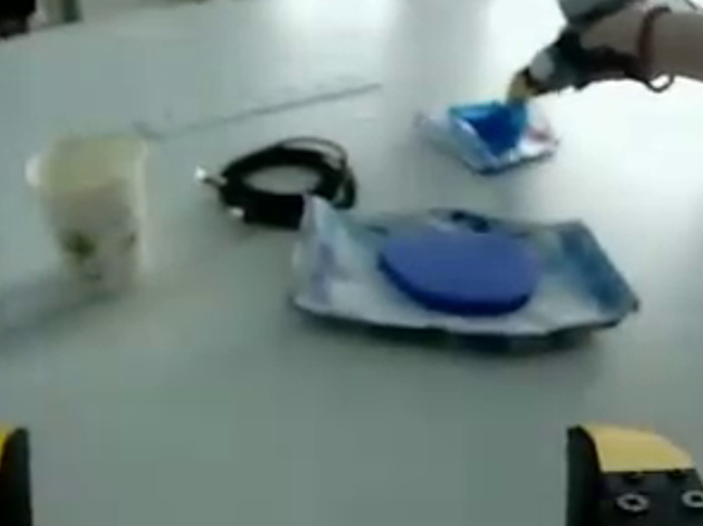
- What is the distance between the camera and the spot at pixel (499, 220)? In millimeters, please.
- ~359 millimeters
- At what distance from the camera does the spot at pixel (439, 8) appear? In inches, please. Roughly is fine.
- ~41 inches
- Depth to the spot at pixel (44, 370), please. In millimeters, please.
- ~228 millimeters
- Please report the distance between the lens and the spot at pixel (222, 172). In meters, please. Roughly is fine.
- ~0.38 meters
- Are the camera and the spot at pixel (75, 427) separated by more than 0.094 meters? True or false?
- True
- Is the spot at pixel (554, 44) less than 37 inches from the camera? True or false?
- True
